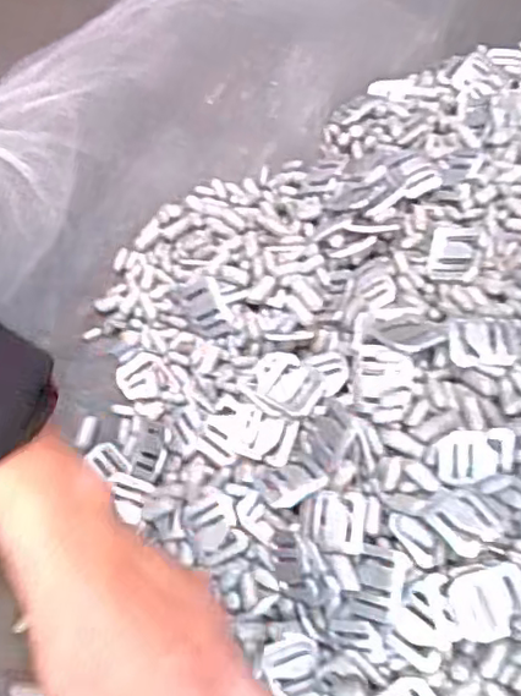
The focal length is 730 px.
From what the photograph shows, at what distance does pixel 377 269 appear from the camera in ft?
1.407

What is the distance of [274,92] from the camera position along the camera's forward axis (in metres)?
0.512

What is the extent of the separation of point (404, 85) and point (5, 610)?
17.06 inches

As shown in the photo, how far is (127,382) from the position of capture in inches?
18.14

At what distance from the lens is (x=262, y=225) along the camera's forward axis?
18.79 inches

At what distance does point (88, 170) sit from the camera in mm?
452

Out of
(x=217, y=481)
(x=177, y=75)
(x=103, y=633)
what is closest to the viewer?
(x=103, y=633)

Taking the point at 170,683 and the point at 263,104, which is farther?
the point at 263,104

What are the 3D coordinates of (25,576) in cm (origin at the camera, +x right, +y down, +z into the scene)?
(-8.9, 8.6, 27.8)

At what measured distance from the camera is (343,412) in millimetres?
379

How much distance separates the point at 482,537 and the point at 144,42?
37.4 centimetres

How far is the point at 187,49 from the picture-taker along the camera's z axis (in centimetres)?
50.2

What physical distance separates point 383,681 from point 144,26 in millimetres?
423

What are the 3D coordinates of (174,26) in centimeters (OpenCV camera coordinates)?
(-5.8, -21.6, 49.9)

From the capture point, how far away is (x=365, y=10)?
1.805ft

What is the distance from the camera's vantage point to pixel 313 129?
516 millimetres

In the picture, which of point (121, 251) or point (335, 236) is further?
point (121, 251)

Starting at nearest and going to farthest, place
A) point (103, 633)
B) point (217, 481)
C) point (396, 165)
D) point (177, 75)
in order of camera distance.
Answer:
point (103, 633), point (217, 481), point (396, 165), point (177, 75)

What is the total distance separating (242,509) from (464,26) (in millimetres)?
395

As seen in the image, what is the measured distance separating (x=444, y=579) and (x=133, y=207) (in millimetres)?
307

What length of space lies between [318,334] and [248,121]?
0.187m

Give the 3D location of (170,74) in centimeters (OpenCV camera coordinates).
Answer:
(-6.0, -18.5, 50.0)

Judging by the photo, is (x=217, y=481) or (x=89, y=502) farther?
(x=217, y=481)
